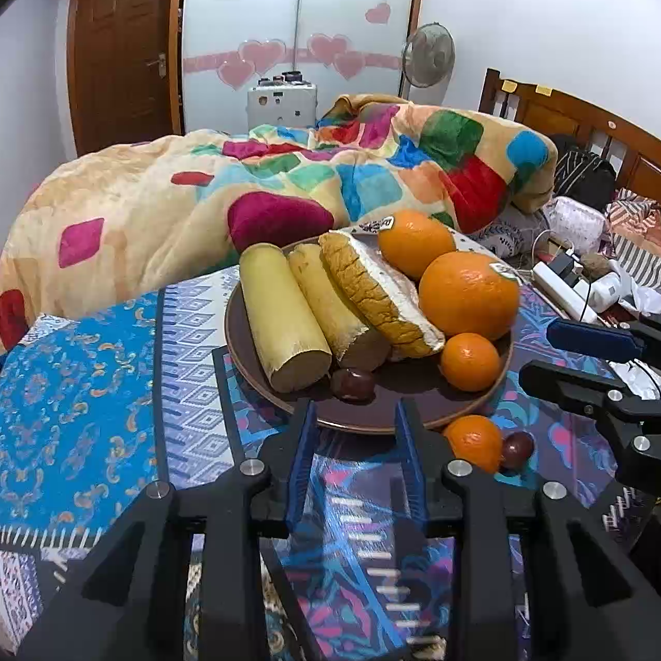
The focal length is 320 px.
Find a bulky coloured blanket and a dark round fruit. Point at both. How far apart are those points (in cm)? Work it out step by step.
Bulky coloured blanket: pixel (263, 190), depth ≈ 40.4 cm
Dark round fruit: pixel (353, 384), depth ≈ 16.7 cm
Offset across the image ≈ 25.6 cm
Depth offset = 40.4 − 16.7 = 23.7 cm
Straight-line distance = √(offset across the image² + depth offset²) = √(25.6² + 23.7²) = 34.9 cm
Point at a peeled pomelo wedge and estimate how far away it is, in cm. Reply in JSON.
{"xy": [377, 299], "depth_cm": 16.1}
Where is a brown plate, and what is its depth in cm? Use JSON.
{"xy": [387, 386], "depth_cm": 18.2}
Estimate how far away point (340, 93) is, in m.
1.640
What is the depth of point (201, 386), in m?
0.180
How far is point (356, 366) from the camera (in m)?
0.176
